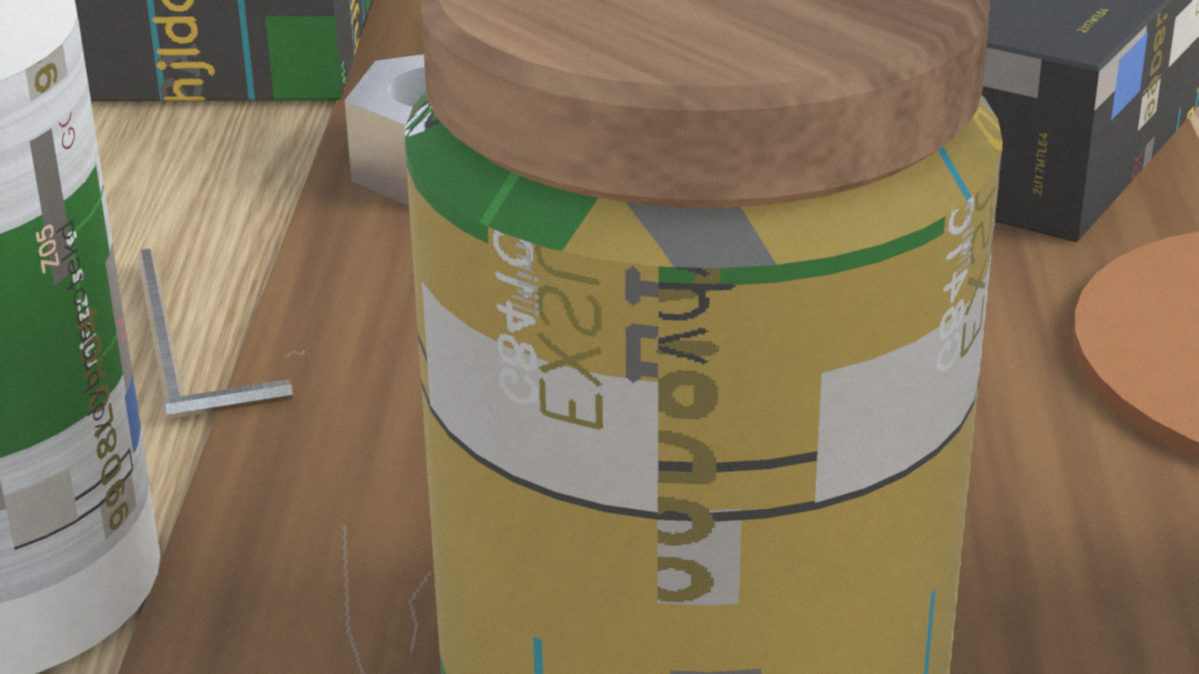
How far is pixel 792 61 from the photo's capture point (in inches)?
9.00

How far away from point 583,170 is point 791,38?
2.9cm

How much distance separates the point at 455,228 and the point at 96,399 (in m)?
0.090

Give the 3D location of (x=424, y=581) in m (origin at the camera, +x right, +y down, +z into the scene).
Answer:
(-0.029, 0.041, 0.337)

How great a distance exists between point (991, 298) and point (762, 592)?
0.578 feet

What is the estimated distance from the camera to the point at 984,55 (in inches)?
9.71

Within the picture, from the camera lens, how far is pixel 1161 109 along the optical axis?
462 mm

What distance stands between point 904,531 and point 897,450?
1.4cm

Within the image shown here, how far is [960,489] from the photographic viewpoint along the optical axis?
0.893ft

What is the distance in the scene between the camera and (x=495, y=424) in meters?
0.253

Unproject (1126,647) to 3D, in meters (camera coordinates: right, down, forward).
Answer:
(0.083, 0.049, 0.320)

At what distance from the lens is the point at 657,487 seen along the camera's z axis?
24.5 cm

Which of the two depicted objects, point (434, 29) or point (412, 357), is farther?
point (412, 357)

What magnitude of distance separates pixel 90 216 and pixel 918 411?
12.7 cm

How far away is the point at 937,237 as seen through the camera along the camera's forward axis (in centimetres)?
23.9

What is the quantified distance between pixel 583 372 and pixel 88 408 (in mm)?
101

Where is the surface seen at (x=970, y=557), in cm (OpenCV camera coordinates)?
(6.2, 3.7, 34.0)

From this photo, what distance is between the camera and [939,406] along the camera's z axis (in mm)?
255

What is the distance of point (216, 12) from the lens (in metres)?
0.489

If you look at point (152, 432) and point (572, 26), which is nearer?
point (572, 26)
